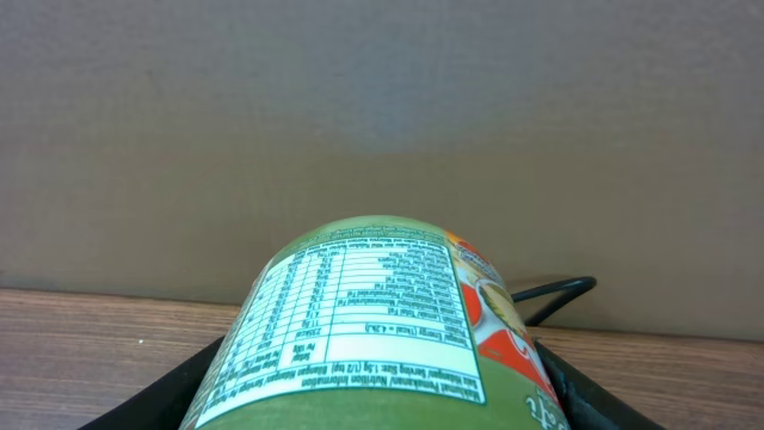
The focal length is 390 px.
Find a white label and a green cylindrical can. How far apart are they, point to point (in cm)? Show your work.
White label: pixel (353, 324), depth ≈ 6.1 cm
Green cylindrical can: pixel (377, 341), depth ≈ 5.8 cm
Difference in the image plane ≈ 0.4 cm
Depth difference = 6.1 - 5.8 = 0.3 cm
Distance = √(difference in the image plane² + depth difference²) = √(0.4² + 0.3²) = 0.5 cm
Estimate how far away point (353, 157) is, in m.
0.21
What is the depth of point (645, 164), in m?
0.19
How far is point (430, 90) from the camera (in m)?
0.18
